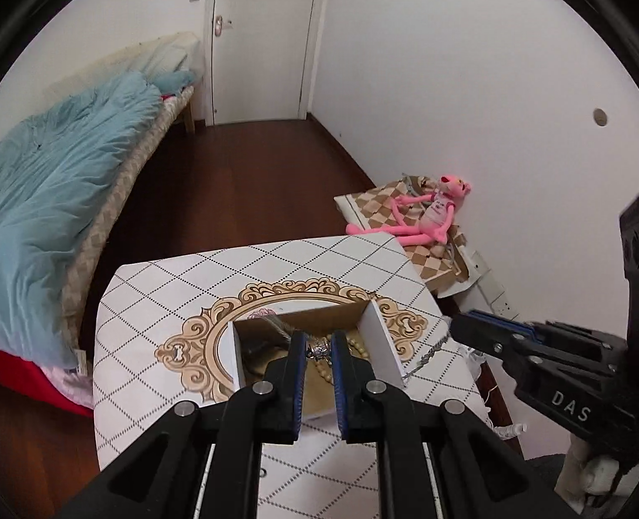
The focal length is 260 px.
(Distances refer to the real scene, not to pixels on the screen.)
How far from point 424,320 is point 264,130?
2.020 m

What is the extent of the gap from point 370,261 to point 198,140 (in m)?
1.893

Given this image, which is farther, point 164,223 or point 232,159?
point 232,159

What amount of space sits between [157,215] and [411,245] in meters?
1.175

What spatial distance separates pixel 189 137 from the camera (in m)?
1.740

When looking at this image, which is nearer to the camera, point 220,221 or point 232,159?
point 220,221

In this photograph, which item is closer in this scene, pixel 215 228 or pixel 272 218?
pixel 215 228

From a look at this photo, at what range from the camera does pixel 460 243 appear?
79.4 centimetres

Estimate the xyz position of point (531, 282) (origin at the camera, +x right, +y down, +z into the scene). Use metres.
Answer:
(0.610, 0.058, 0.544)

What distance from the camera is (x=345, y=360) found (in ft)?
0.311

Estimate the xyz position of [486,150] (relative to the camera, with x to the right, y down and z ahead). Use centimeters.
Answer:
(52.2, -34.6, 62.5)

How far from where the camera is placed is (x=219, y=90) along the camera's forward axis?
5.587 feet

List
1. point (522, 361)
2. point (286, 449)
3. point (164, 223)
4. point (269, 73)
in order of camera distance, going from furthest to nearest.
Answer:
point (269, 73), point (164, 223), point (286, 449), point (522, 361)

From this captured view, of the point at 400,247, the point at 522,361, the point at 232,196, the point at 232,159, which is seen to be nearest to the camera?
the point at 522,361

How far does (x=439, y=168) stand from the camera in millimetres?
852

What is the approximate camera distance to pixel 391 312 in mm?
389

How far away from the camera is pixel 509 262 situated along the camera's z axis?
2.032ft

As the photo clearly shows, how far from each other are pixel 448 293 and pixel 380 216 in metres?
0.360

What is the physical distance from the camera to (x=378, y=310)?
0.994 feet

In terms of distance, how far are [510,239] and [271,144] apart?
1640 mm

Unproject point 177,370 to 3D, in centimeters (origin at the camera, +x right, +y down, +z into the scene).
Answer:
(-19.0, 14.7, 27.9)

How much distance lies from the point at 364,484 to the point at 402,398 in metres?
0.268

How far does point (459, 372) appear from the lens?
1.072ft
